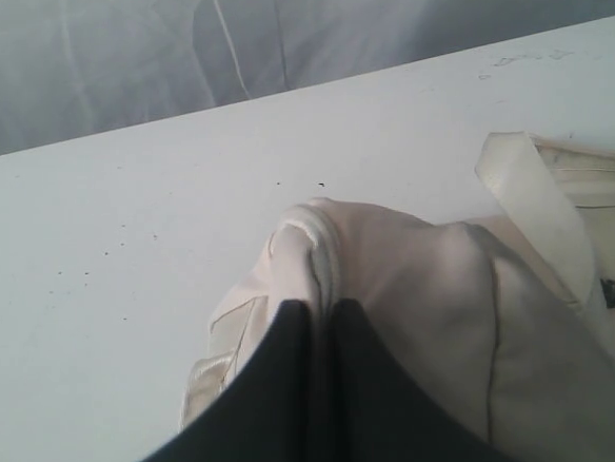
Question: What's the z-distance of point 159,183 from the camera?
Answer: Maybe 41.9 centimeters.

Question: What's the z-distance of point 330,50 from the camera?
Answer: Maybe 53.3 centimeters.

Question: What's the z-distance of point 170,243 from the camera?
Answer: Maybe 38.4 centimeters.

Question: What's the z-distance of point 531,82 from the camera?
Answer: Maybe 44.3 centimeters.

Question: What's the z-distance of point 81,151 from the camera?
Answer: Maybe 45.0 centimeters.

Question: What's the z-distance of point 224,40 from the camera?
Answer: Maybe 50.5 centimeters.

